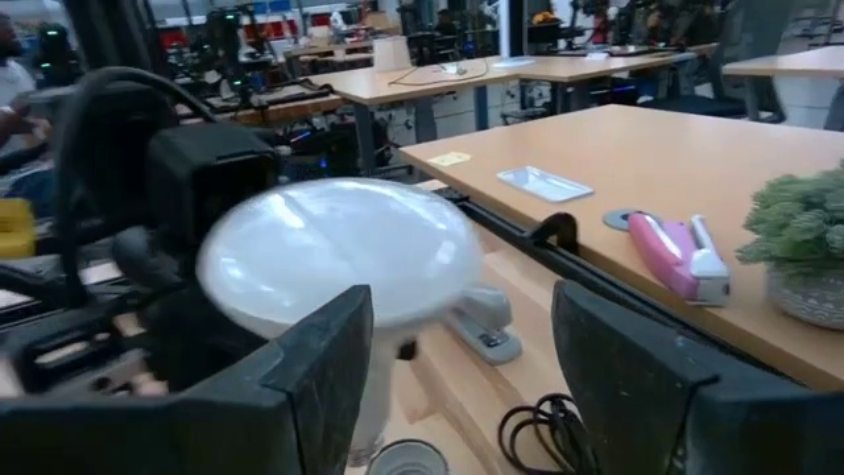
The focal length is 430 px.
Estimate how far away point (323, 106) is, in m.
1.851
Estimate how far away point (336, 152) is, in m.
2.329
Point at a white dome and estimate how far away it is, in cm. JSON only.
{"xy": [326, 235], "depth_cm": 15.2}
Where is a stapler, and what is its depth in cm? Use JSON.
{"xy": [678, 252], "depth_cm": 44.1}
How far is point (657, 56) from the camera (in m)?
2.510
